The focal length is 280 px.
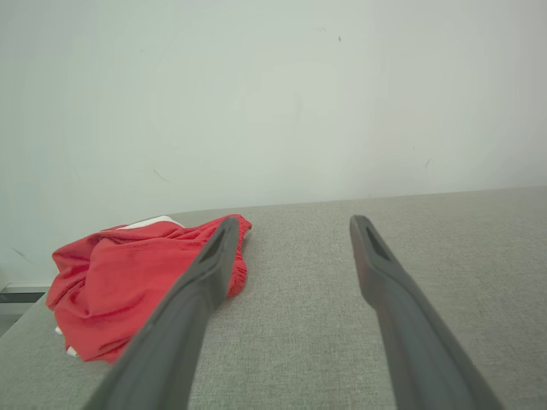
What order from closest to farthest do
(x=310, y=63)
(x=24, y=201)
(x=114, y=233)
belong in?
(x=114, y=233) < (x=310, y=63) < (x=24, y=201)

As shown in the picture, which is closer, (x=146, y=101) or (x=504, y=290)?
(x=504, y=290)

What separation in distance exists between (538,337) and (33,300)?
3.445 feet

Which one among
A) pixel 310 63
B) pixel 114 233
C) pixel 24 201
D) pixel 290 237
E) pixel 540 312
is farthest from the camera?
pixel 24 201

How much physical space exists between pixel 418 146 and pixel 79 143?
28.34 inches

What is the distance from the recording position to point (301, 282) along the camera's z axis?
0.276 metres

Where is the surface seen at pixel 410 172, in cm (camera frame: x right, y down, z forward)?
(29.5, -7.1, 58.5)

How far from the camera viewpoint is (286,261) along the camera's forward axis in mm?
311

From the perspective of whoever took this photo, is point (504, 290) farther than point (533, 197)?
No

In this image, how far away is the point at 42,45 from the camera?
1.787 ft

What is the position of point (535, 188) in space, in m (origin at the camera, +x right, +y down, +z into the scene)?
(0.418, -0.028, 0.409)

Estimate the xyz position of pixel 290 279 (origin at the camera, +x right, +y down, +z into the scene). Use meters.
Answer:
(0.017, 0.078, 0.283)

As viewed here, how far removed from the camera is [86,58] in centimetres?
54.8

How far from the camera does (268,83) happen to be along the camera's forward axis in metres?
0.538

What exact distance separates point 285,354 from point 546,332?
205 millimetres

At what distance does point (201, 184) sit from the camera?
63.4cm

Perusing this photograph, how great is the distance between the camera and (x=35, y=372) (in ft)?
0.786

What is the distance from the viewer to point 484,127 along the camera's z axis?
53.5cm

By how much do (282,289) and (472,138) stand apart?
533 mm

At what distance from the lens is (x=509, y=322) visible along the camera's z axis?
8.00 inches

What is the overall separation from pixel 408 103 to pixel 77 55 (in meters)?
0.640

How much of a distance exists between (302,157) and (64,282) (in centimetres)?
44.8

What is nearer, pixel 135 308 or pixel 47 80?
pixel 135 308
